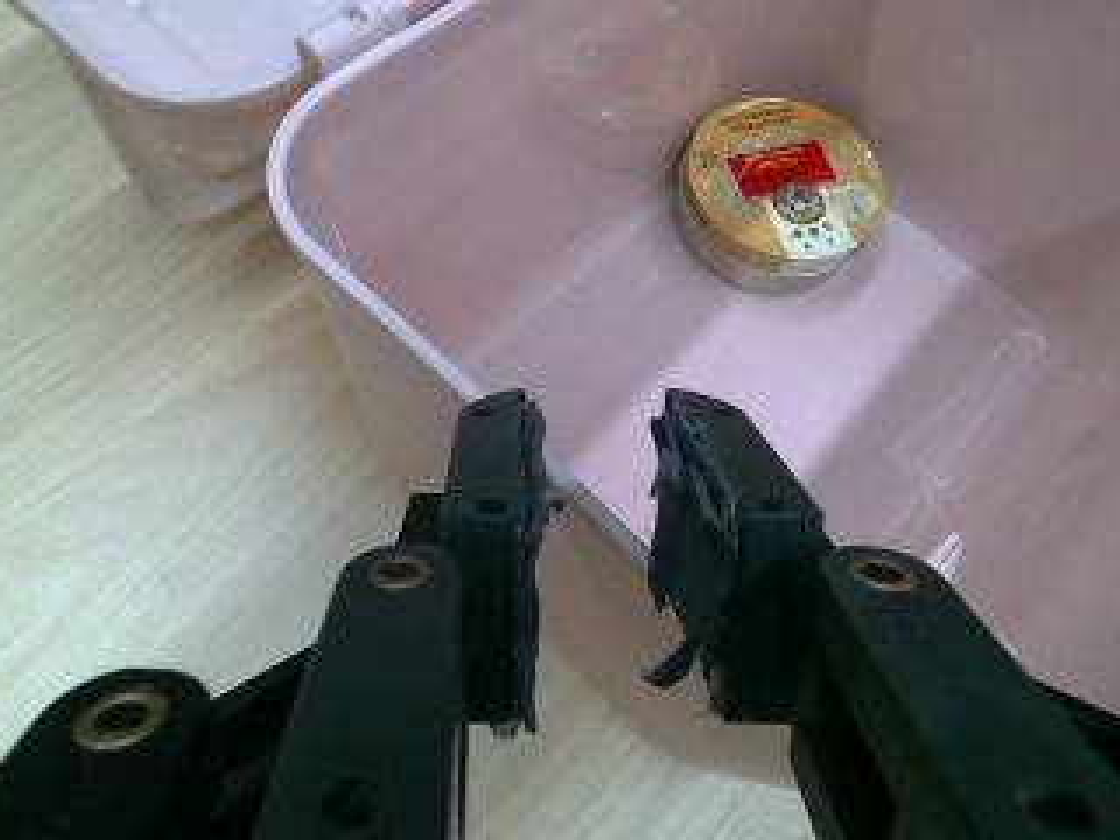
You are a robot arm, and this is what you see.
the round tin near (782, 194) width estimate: 7.0 cm.
